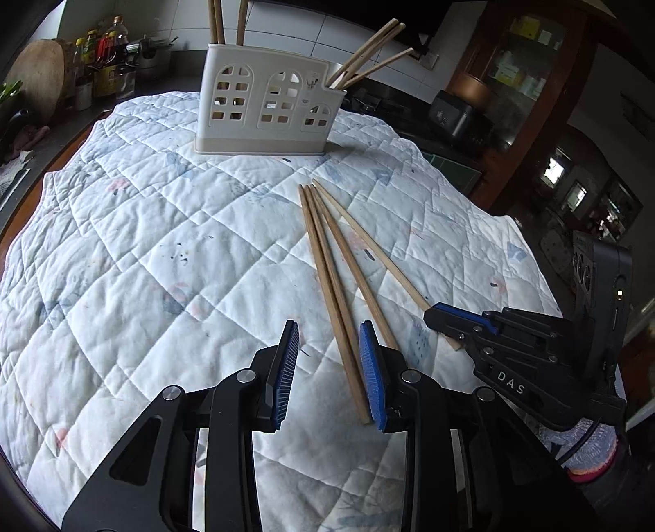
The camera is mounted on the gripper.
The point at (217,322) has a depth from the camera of 0.15 m.
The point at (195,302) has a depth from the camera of 0.15 m.
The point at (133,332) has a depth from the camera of 0.12 m.
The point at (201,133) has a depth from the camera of 0.25 m.
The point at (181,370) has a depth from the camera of 0.12 m.
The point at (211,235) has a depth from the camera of 0.19 m.
